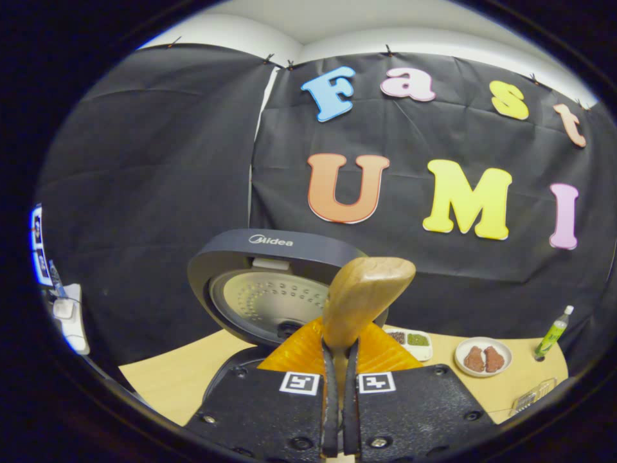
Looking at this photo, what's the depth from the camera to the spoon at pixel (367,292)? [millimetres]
77 mm
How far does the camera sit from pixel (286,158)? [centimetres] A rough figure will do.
81 cm
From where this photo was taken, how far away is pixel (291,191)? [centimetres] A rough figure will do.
83 cm
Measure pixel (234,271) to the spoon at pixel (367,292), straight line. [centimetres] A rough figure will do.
12 cm
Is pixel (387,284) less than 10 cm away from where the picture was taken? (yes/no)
yes
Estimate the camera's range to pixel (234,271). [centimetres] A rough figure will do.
16 cm
